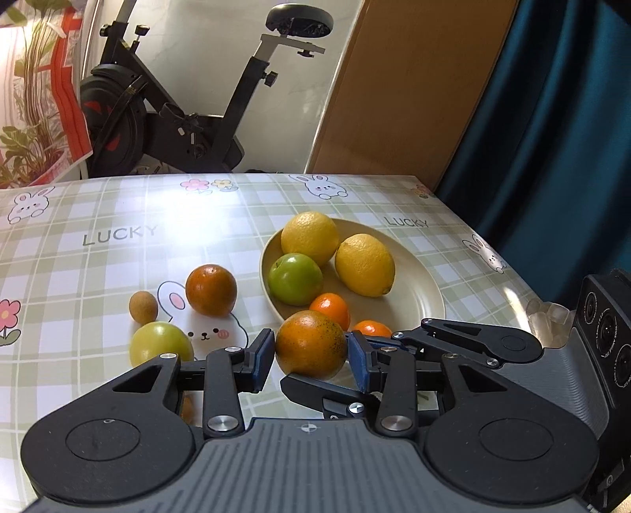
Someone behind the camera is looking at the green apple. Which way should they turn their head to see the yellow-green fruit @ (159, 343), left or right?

left

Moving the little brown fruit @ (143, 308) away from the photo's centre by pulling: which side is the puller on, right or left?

left

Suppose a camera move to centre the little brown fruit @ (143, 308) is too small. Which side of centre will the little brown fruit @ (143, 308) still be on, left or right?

left

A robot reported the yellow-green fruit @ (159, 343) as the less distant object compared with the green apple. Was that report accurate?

yes

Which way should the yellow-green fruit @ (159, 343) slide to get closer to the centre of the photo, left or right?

right

